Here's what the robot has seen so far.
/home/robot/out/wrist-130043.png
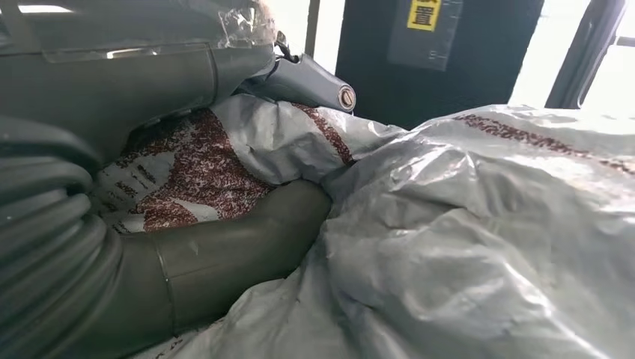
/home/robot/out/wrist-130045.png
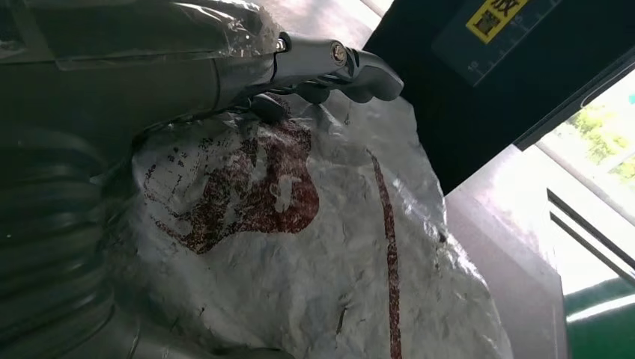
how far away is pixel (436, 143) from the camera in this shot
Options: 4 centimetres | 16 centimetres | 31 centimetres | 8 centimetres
31 centimetres
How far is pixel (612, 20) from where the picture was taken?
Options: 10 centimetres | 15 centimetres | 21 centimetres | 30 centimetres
21 centimetres
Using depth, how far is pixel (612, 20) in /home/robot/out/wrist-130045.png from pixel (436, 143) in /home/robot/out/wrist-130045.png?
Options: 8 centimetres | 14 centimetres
14 centimetres
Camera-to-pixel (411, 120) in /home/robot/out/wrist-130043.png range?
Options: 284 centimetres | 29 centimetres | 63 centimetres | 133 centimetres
29 centimetres
